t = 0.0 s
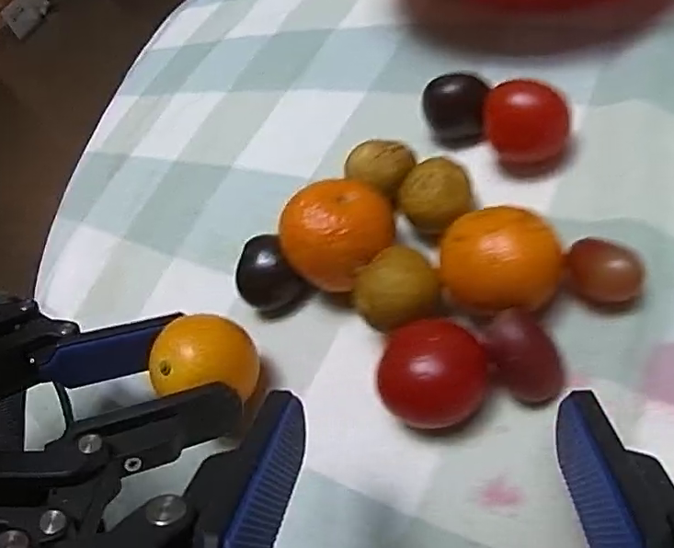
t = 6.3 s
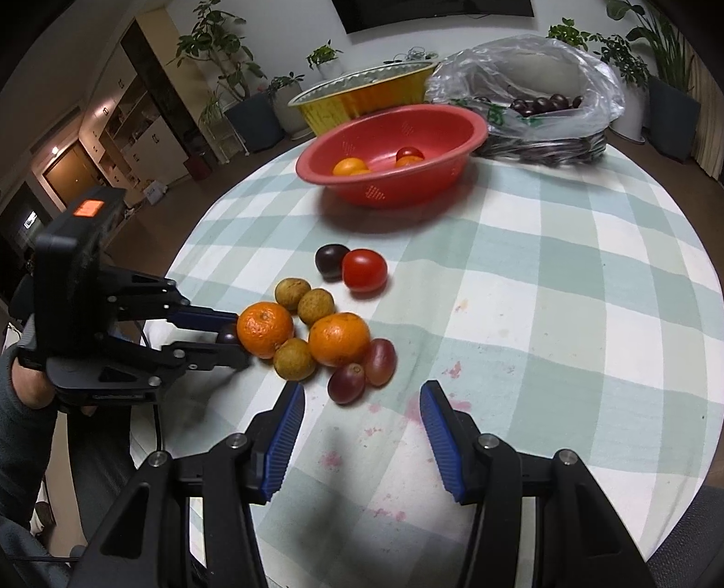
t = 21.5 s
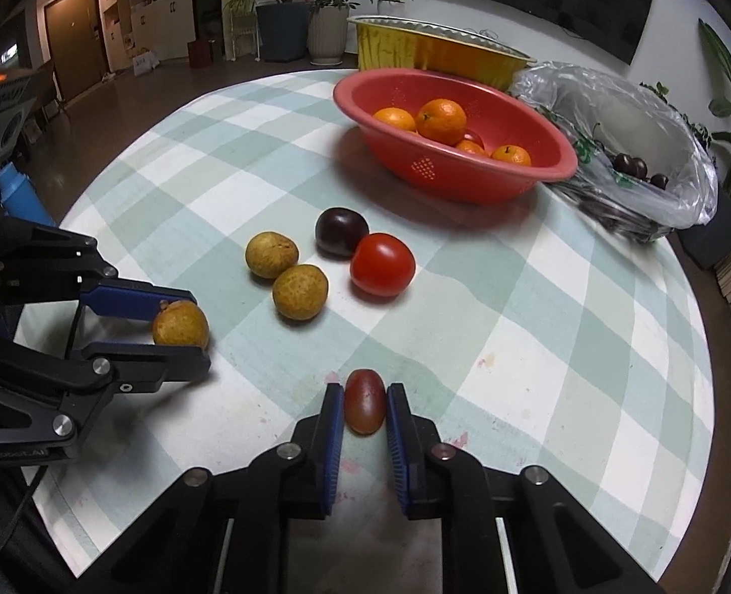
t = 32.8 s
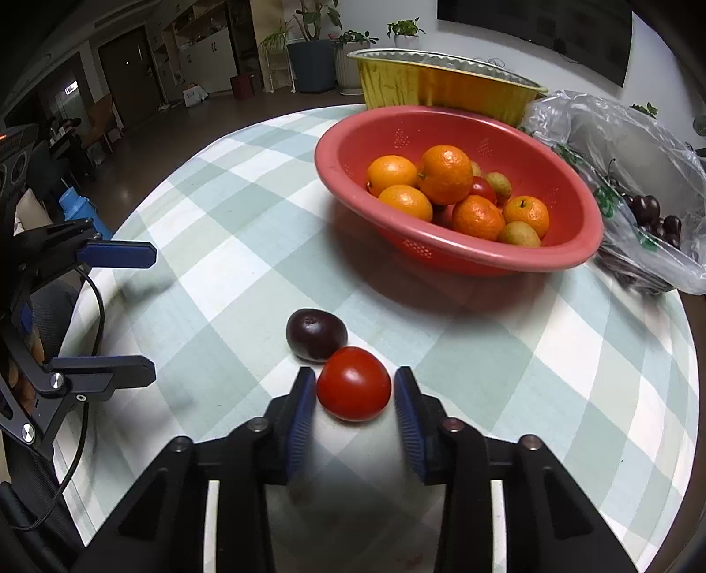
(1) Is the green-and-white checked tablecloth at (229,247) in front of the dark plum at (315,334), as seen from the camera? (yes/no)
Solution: no
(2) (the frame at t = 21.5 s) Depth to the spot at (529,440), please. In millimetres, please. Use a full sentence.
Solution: The spot at (529,440) sits 124 mm from the camera.
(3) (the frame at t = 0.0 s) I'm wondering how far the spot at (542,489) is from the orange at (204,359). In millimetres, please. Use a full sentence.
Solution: The 3D distance between the orange at (204,359) and the spot at (542,489) comes to 107 mm.
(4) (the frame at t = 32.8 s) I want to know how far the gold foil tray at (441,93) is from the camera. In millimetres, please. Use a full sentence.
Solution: Along the camera's viewing axis, the gold foil tray at (441,93) is 181 mm out.
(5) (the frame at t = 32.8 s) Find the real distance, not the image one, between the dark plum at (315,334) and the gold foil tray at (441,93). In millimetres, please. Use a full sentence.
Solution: The segment joining the dark plum at (315,334) and the gold foil tray at (441,93) has a length of 238 mm.
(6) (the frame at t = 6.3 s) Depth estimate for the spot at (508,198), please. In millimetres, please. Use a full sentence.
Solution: From where the picture was taken, the spot at (508,198) is about 226 mm away.
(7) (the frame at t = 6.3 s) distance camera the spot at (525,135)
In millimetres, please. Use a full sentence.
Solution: From where the picture was taken, the spot at (525,135) is about 214 mm away.
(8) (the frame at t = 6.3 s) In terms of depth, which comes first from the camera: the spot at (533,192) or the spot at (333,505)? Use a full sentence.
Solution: Measured from the camera, the closer of the spot at (533,192) and the spot at (333,505) is the spot at (333,505).
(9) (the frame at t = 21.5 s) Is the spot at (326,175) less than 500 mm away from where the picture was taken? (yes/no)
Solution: yes
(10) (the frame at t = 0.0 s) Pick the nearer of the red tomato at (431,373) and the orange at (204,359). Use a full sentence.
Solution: Between the orange at (204,359) and the red tomato at (431,373), the nearer to the camera turns out to be the red tomato.
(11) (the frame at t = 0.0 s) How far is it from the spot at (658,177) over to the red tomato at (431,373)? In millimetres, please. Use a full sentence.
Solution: A string stretched from the spot at (658,177) to the red tomato at (431,373) would measure 104 mm.
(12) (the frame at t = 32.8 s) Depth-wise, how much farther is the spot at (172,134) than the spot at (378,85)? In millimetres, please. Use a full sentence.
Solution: The depth gap between the spot at (378,85) and the farther spot at (172,134) is 1662 mm.
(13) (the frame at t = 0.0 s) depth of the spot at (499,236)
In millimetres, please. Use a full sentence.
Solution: The z-distance from the camera to the spot at (499,236) is 152 mm.
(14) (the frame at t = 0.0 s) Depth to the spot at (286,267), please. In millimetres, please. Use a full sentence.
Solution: The picture puts the spot at (286,267) at a depth of 200 mm.
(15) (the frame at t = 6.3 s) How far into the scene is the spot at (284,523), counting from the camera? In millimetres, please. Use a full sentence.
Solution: Seen from the camera, the spot at (284,523) lies at a depth of 118 mm.
